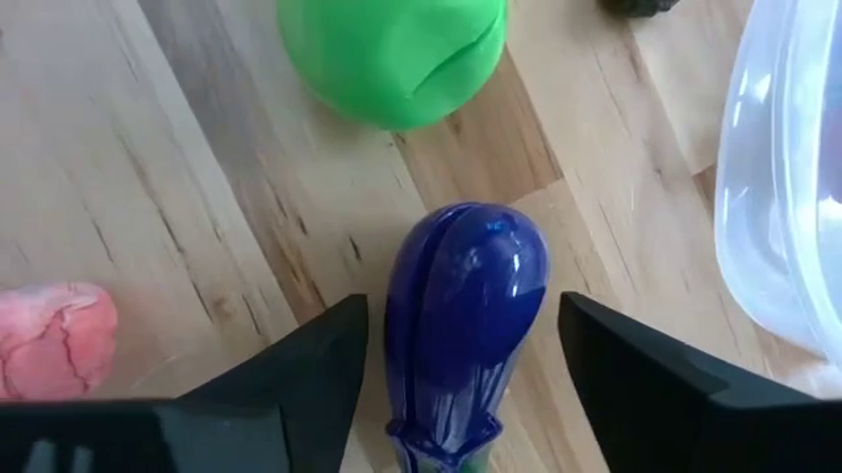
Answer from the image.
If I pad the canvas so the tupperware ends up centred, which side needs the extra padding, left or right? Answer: Right
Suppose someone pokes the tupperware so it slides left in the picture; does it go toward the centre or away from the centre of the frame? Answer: Toward the centre
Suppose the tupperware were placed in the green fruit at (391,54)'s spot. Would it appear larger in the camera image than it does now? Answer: Yes
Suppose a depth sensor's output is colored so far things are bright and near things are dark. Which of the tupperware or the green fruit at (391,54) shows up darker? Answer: The green fruit
